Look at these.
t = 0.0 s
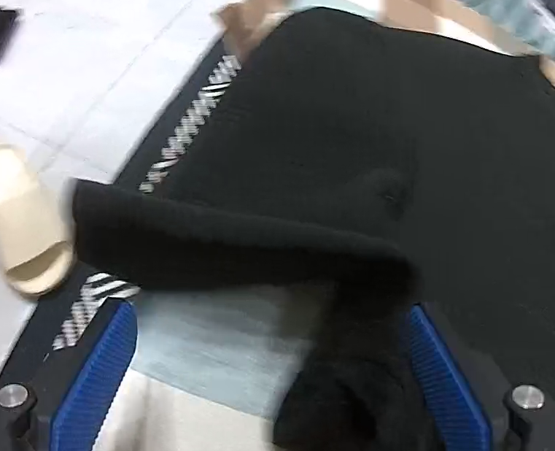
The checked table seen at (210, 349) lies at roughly 6.8 inches from the camera.
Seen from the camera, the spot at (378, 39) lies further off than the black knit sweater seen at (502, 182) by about 1.9 inches.
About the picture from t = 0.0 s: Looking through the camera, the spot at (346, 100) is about 9.3 inches away.
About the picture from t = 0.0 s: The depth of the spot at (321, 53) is 10.1 inches.
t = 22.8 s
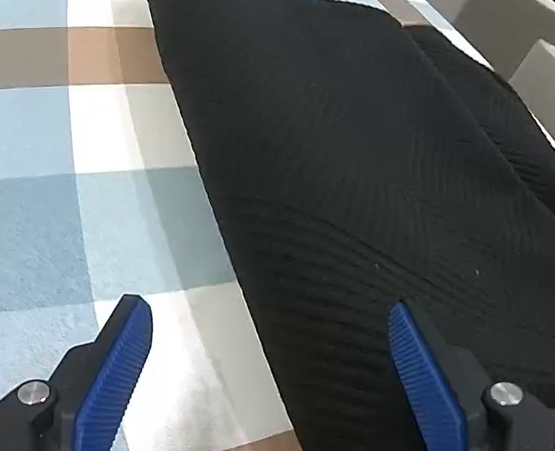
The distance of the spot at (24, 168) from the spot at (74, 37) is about 4.7 inches.
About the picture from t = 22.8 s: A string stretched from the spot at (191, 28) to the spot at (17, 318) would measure 7.0 inches.
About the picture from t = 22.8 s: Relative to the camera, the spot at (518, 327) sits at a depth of 7.5 inches.
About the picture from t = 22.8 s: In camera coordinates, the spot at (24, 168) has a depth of 7.5 inches.
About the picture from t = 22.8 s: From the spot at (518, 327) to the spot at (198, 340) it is 5.8 inches.
